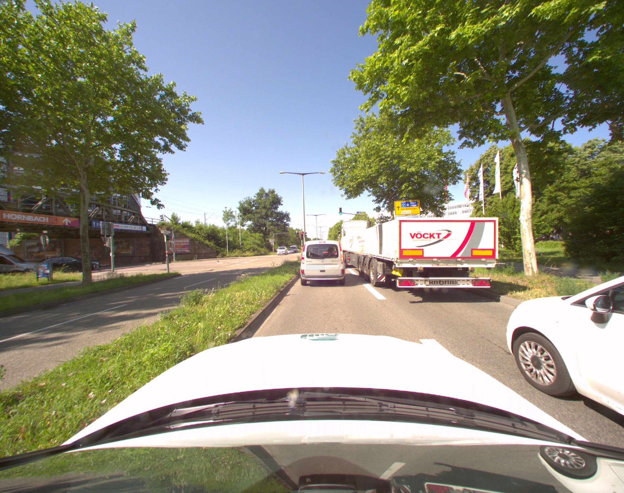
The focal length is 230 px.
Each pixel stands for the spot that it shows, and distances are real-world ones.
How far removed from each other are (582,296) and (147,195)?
18704 millimetres

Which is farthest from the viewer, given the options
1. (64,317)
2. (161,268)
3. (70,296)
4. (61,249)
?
(61,249)

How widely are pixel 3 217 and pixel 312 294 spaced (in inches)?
1282

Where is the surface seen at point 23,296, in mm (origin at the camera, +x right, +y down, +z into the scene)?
(-11572, 2021, 9243)

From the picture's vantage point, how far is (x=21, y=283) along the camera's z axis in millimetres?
13264

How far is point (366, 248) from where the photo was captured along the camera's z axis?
9712 mm

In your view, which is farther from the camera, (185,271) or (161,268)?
(161,268)

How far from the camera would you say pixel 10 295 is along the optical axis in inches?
381

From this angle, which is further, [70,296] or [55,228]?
[55,228]

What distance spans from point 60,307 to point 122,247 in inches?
1491

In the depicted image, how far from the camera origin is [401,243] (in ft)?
20.0

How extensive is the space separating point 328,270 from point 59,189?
570 inches

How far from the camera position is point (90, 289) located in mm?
9958

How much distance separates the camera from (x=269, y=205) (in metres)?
73.1

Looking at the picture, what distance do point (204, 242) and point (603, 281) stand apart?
164 feet

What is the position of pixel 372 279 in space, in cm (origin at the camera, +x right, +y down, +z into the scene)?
(216, 130, 903)

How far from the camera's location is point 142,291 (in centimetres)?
1015

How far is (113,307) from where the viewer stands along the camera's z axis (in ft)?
23.3

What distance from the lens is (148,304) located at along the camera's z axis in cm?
718

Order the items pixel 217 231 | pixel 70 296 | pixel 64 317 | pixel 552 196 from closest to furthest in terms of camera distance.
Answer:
1. pixel 64 317
2. pixel 70 296
3. pixel 552 196
4. pixel 217 231

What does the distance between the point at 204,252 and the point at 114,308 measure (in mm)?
40994

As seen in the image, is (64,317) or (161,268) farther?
(161,268)

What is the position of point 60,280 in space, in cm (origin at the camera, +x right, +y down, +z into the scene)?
(-1580, 213, 1440)
